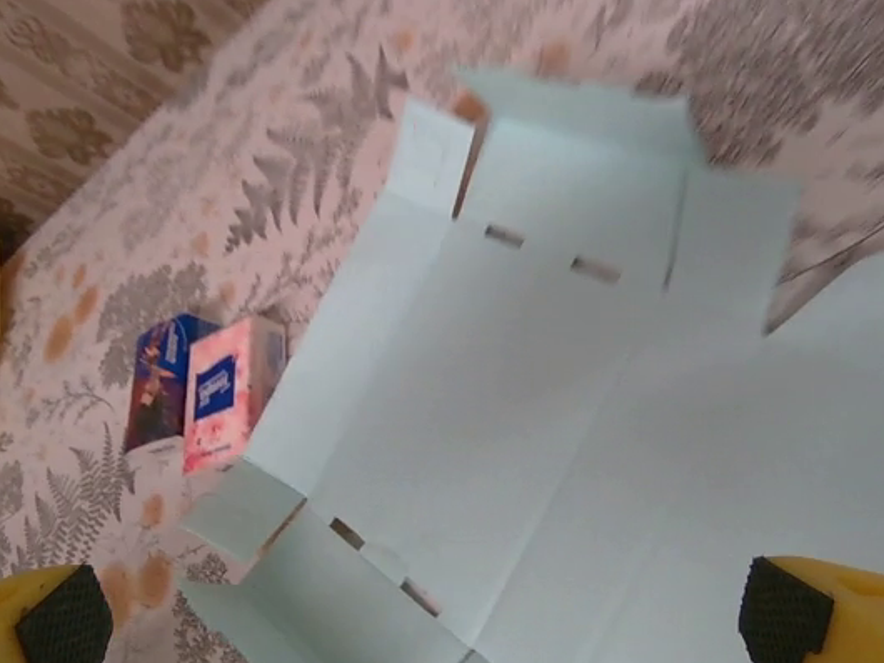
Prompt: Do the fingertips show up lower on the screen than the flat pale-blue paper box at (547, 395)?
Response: yes

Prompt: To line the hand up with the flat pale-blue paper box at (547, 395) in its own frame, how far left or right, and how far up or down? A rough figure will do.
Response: 5 cm right, 5 cm down

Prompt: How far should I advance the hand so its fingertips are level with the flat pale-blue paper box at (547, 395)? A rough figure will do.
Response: 15 cm

